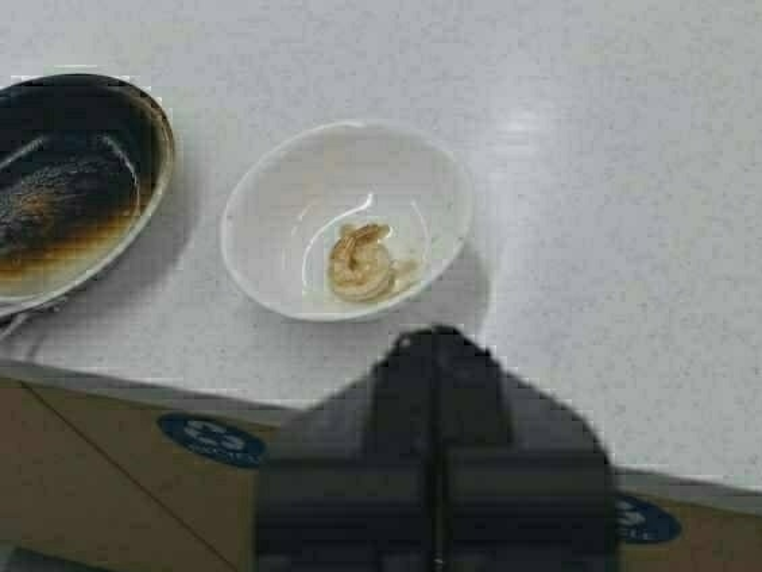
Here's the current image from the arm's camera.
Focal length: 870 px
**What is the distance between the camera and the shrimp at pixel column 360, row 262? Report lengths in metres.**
0.48

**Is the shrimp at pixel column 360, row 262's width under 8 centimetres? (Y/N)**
Y

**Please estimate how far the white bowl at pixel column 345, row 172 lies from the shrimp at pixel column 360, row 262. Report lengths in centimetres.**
7

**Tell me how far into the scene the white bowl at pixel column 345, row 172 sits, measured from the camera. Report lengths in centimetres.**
51

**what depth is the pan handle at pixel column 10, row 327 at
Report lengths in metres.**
0.50

